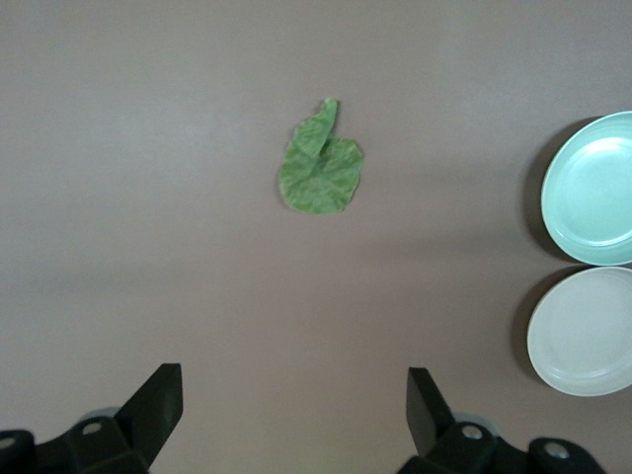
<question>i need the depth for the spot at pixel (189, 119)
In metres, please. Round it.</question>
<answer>0.50 metres</answer>
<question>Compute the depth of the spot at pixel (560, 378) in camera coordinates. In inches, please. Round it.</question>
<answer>22 inches</answer>
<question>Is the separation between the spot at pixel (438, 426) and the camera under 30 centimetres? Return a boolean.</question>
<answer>true</answer>
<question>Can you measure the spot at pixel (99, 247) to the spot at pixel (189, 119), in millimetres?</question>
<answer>221 millimetres</answer>
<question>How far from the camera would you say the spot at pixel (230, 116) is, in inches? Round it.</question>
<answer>19 inches</answer>
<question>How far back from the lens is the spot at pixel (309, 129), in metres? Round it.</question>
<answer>0.48 metres</answer>
